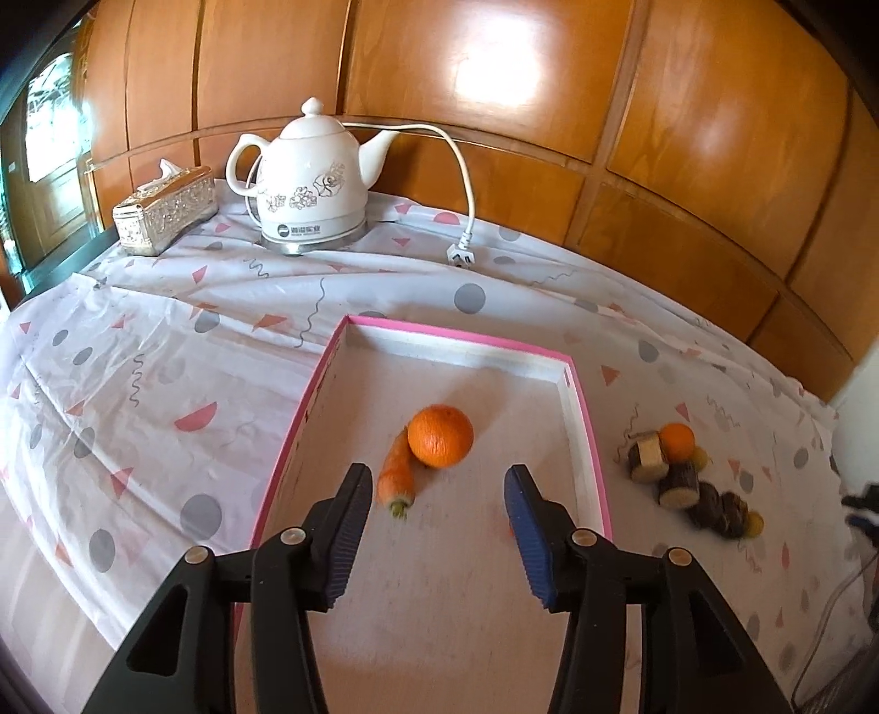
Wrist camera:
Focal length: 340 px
Horizontal position check: is the white kettle located at 311,182 right or left of the pink-rimmed tray located at 585,418 in the image?
[A] right [B] left
[B] left
Is the pink-rimmed tray located at 585,418 to the left or right of the carrot located at 397,473 in the image?
[A] left [B] right
[B] right
Is the carrot located at 397,473 too wide for the jaws at an opening of 0.9 cm?
[A] No [B] Yes
[B] Yes
Up or down: where is the pink-rimmed tray located at 585,418 in the image relative to the white kettle located at 311,182?
[A] down [B] up
[A] down
Starting from the white kettle located at 311,182, which way in the image do you go to reach the carrot located at 397,473: up or down?
[A] up [B] down
[B] down
Depth relative to the camera, the white kettle located at 311,182 vs the carrot located at 397,473: closer or farther?
[A] closer [B] farther
[B] farther
